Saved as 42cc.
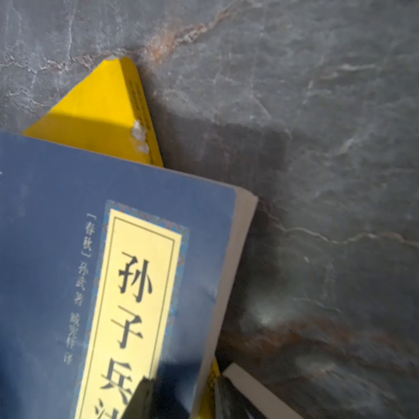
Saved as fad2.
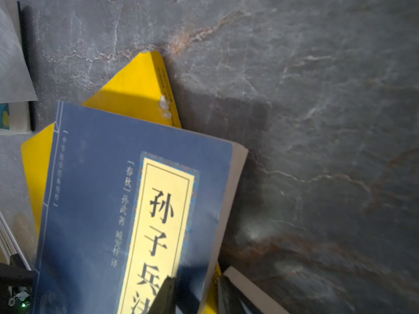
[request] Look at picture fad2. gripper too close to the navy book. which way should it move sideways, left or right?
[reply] Right.
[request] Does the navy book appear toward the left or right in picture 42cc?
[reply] Left.
